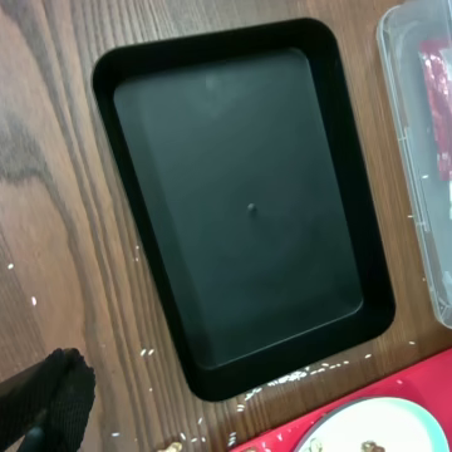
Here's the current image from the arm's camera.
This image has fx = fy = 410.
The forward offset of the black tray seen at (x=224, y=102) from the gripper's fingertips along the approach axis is 28.1 cm.
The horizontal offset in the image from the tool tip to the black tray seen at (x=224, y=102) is 5.2 cm to the left.
